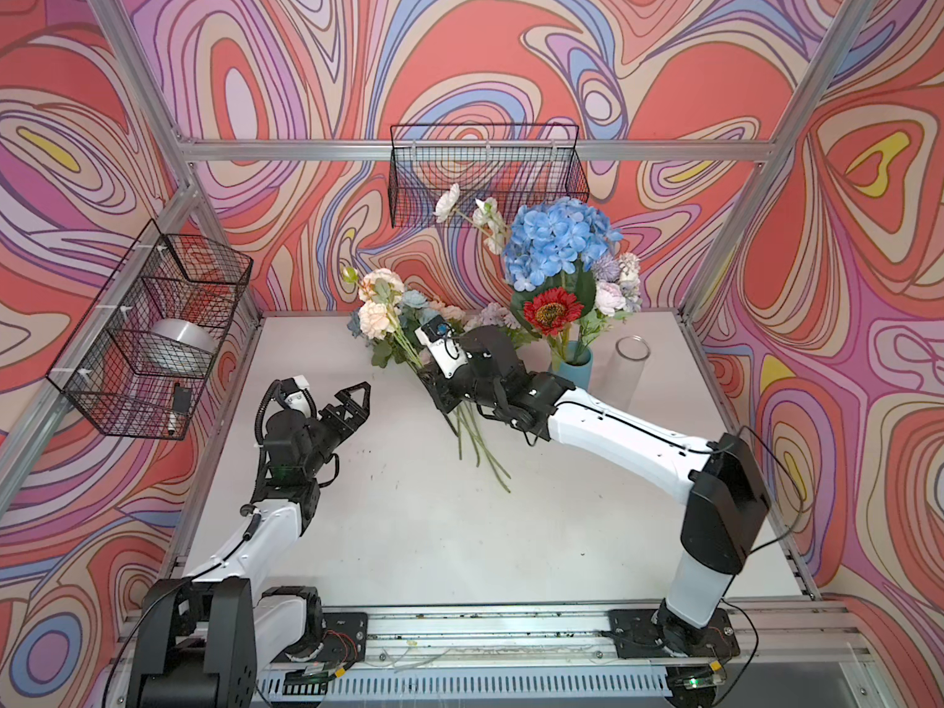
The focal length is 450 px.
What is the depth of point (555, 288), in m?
0.78
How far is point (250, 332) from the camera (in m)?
1.25
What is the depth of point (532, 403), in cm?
59.2
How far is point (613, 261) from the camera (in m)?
0.83
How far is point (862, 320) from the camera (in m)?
0.75
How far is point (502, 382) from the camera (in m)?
0.61
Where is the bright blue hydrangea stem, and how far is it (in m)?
(551, 236), 0.673 m
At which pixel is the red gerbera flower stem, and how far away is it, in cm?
(553, 312), 76.6 cm
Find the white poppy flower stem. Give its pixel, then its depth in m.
(484, 217), 0.806 m
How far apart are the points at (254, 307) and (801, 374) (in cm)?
127.5
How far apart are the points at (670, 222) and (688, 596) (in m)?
0.83
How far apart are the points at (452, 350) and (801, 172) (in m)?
0.79
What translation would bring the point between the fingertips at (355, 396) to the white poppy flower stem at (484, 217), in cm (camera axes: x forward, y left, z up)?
-5.1, -24.1, 32.2
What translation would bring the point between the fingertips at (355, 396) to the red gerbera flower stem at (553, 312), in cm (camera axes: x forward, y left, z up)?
-9.1, -35.3, 14.9
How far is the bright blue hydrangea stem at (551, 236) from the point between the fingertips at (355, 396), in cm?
45.5
